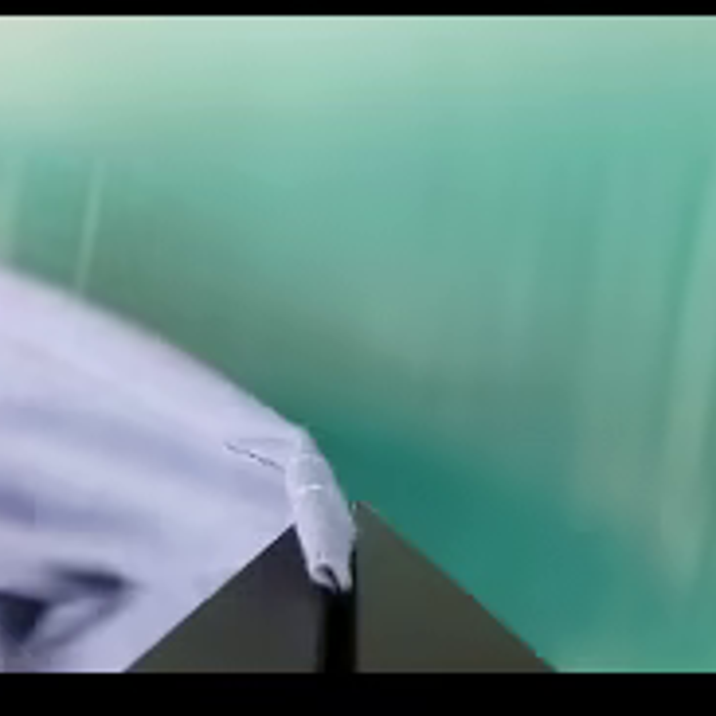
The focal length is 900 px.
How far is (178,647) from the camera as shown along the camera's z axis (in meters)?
0.106

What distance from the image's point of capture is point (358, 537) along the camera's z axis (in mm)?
149

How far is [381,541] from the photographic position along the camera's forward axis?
14.8 cm

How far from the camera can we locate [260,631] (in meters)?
0.112

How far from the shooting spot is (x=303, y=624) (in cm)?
11.5

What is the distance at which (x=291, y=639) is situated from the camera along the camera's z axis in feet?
0.364
